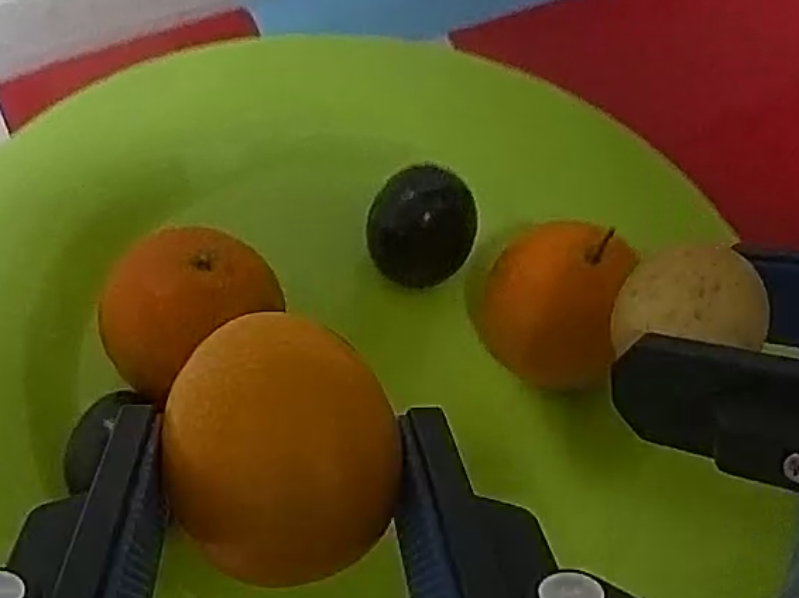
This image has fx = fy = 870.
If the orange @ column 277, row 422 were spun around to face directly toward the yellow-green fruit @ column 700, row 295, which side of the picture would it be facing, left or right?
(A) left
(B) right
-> (B) right
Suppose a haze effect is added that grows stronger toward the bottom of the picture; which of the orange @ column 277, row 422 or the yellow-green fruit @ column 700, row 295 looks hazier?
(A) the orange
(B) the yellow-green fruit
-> (A) the orange
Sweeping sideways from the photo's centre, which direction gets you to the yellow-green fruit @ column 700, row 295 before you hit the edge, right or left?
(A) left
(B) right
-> (B) right
